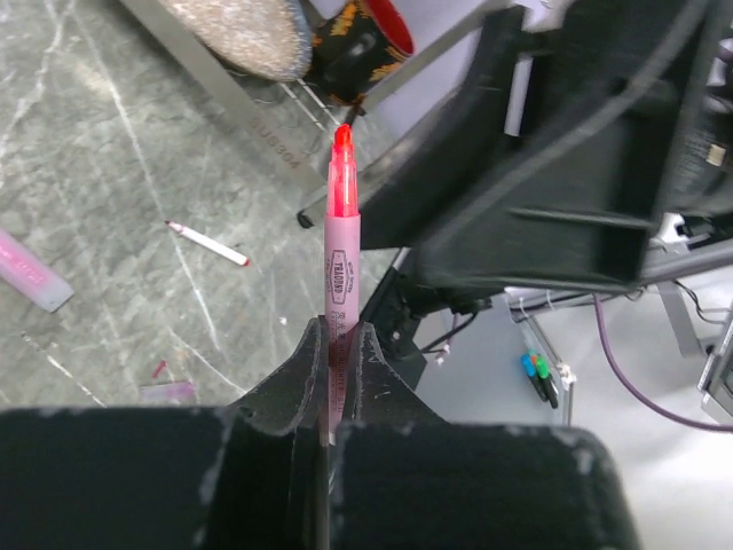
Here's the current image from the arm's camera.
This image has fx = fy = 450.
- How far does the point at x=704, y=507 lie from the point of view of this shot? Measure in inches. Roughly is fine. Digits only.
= 46
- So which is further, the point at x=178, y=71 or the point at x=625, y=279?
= point at x=178, y=71
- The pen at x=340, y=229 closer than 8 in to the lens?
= Yes
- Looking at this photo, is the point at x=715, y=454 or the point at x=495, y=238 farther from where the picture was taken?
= point at x=715, y=454
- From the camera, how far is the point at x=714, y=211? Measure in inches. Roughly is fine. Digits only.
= 8
